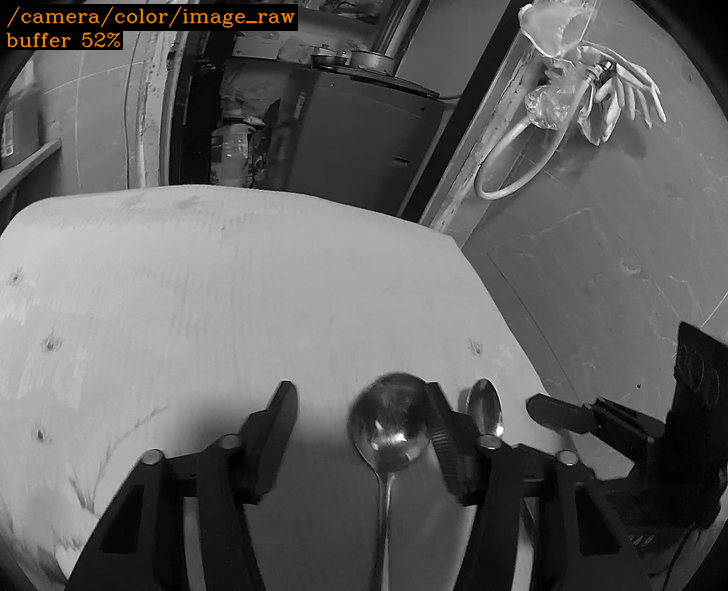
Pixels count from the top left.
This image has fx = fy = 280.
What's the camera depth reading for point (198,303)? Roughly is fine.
Point (198,303) sits about 13 cm away.

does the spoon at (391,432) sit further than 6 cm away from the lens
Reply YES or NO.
YES

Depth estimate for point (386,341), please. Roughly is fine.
I'd say 16 cm.

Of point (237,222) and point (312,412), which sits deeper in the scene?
The more distant is point (237,222).

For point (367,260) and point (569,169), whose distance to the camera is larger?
Point (569,169) is the more distant one.

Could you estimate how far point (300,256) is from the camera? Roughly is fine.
Estimated at 17 cm.

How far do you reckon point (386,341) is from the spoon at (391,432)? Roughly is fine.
They're about 7 cm apart.

